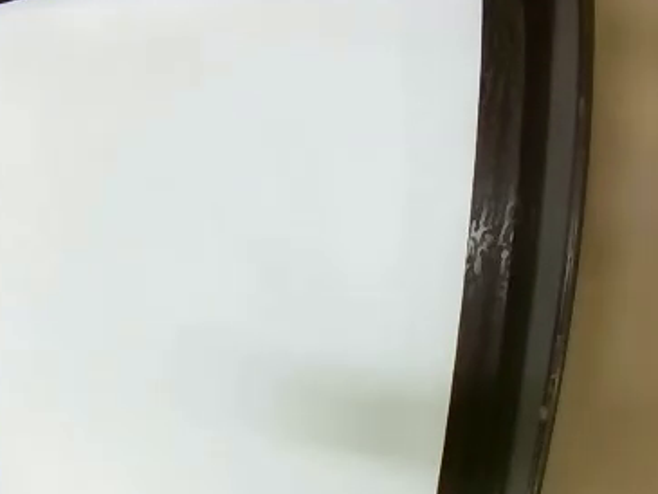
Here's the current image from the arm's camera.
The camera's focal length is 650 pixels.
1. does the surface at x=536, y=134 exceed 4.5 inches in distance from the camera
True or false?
True
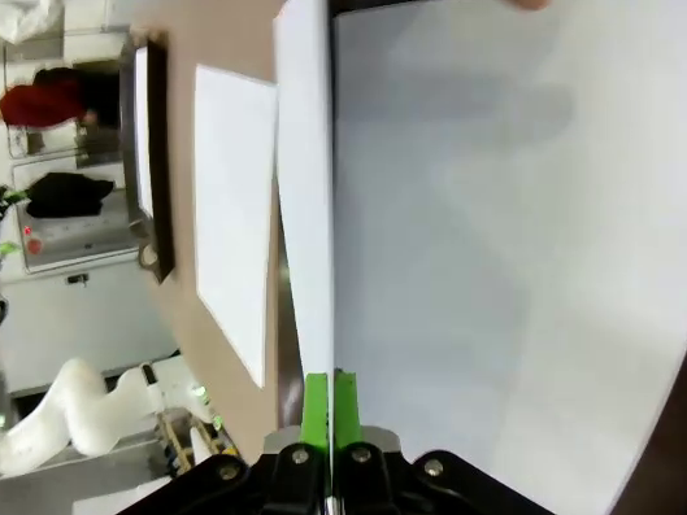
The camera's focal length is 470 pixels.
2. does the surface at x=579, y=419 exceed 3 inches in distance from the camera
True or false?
True
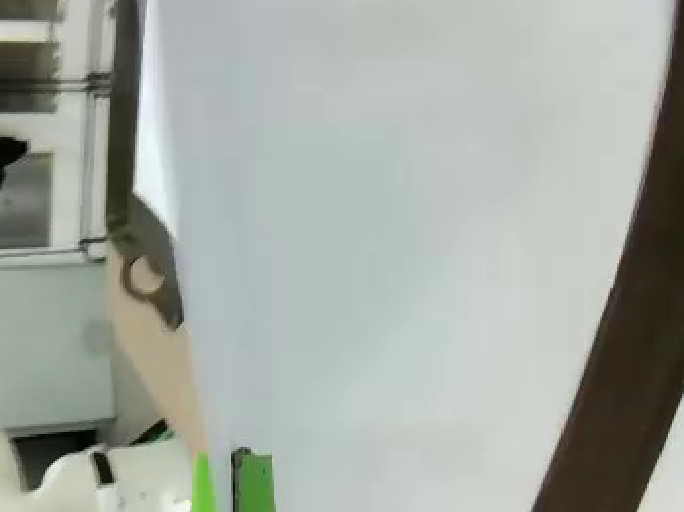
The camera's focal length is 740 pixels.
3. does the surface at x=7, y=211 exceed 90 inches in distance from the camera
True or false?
True
